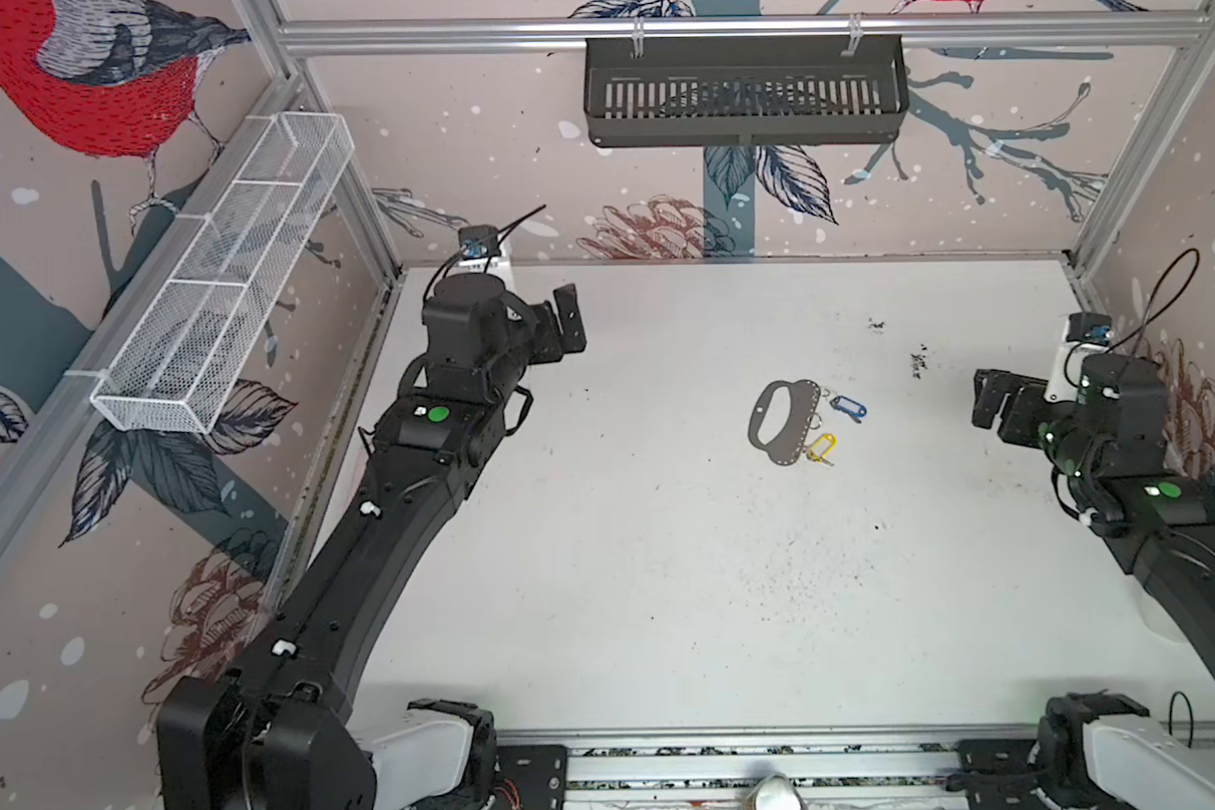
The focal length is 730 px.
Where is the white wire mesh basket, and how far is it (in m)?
(175, 370), 0.719 m
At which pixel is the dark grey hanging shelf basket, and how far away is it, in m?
(637, 94), 0.973 m
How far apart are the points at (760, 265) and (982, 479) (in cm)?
51.7
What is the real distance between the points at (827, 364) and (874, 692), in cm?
46.3
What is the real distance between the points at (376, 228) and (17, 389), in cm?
64.7
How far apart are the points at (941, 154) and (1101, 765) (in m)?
0.825
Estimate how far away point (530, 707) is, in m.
0.815
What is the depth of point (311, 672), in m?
0.417
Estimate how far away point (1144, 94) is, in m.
1.048
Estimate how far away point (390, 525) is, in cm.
49.4
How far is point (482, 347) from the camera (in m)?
0.603
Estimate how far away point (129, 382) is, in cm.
68.2
